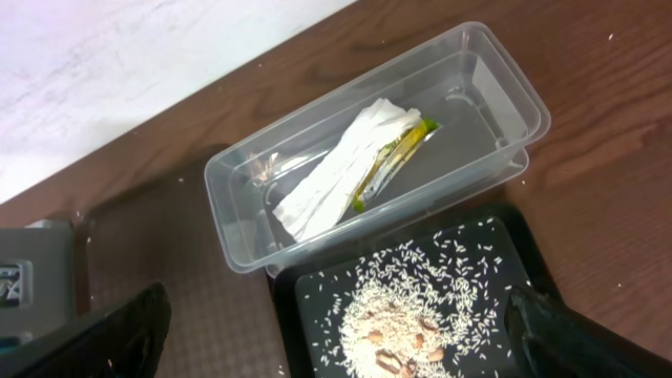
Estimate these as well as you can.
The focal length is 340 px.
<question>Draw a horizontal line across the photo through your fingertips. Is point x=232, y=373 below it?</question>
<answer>Yes.</answer>
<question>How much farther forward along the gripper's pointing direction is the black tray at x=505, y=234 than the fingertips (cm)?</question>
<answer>Approximately 23.3 centimeters.</answer>
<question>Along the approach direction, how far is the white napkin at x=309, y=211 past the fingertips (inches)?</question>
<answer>Roughly 11.3 inches.</answer>
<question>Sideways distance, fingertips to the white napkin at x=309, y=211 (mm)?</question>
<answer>Close to 30 millimeters left.</answer>
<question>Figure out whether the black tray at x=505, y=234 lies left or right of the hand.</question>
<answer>Easy: right.</answer>
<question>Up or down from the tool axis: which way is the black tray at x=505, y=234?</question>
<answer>Go down.</answer>
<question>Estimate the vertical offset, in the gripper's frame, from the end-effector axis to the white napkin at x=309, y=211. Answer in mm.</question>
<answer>The gripper should go 124 millimeters down.</answer>
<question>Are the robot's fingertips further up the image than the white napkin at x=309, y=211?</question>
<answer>No.</answer>
